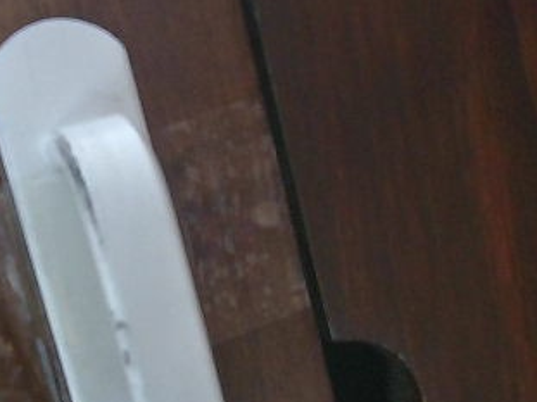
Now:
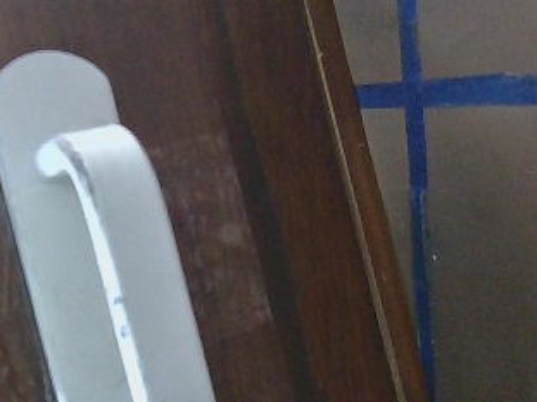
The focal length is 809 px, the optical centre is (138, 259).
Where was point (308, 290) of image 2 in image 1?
out of view
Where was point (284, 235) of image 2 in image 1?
out of view
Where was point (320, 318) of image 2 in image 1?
out of view
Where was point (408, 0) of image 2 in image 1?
out of view
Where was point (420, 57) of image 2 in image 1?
out of view
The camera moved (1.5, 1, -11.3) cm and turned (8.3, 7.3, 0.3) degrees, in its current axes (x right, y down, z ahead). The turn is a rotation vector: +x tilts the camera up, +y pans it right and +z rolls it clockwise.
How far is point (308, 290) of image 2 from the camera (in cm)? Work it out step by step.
Same point in image 1: out of view, so can't triangulate
Depth by eye ≈ 31.4 cm
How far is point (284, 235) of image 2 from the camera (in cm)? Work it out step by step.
Same point in image 1: out of view, so can't triangulate
Depth by eye ≈ 31.2 cm
